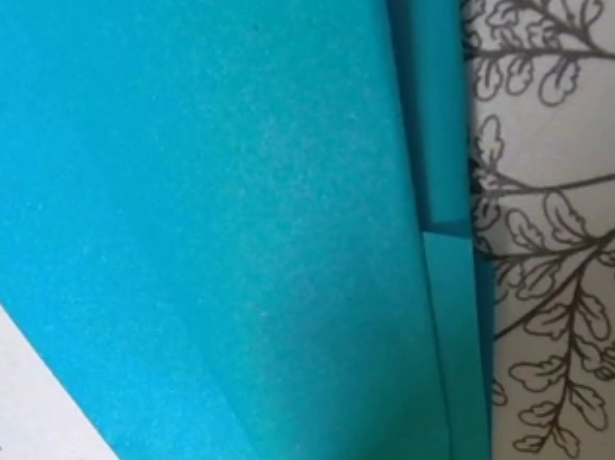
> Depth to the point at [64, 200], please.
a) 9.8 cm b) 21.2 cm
a
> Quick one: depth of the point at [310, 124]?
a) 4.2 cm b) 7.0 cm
b
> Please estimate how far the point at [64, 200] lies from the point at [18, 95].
1.4 cm.
